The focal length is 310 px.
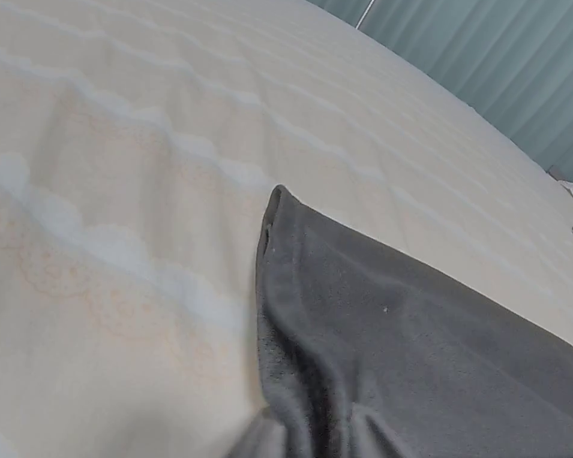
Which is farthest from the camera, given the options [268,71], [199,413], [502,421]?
[268,71]

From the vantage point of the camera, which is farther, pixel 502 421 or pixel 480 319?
pixel 480 319

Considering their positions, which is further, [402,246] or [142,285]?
[402,246]

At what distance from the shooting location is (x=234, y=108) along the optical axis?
20.5 centimetres

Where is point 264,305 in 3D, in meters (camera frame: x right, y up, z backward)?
(-0.008, -0.028, -0.113)

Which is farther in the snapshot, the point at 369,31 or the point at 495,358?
the point at 369,31

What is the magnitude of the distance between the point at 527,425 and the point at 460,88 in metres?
1.65

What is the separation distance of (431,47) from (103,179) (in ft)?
5.33

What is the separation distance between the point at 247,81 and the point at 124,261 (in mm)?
194

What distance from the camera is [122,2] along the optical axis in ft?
0.93

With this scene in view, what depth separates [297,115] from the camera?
24.0cm

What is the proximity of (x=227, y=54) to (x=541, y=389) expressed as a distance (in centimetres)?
37.0

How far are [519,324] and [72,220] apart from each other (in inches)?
10.45

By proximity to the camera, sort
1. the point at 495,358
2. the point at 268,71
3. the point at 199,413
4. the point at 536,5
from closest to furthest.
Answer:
the point at 199,413, the point at 495,358, the point at 268,71, the point at 536,5

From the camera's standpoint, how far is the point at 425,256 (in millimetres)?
185

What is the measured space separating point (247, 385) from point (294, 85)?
0.27m

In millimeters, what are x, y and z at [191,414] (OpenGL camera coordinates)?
(-29, -53, -80)

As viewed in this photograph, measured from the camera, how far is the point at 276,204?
154 mm

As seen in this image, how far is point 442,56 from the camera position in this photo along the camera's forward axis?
128.4 centimetres

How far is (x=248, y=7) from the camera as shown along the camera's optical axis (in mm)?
487

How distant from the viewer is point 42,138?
119 mm

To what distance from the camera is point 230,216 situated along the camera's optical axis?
0.457 ft

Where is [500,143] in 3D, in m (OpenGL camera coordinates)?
(0.628, 0.266, -0.784)
